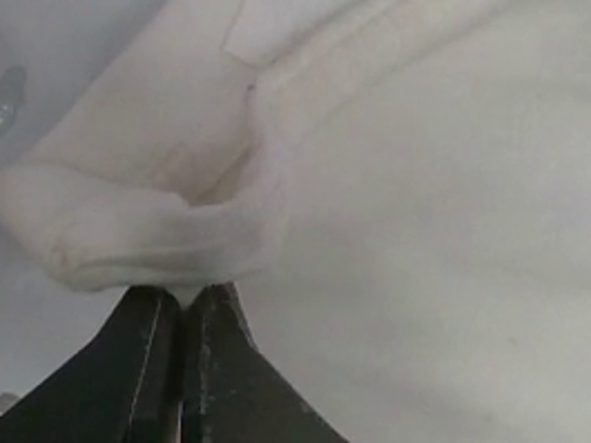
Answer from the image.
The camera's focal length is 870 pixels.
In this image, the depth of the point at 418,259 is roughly 17 cm.
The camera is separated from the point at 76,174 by 16 cm.
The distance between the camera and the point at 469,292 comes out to 17 cm.
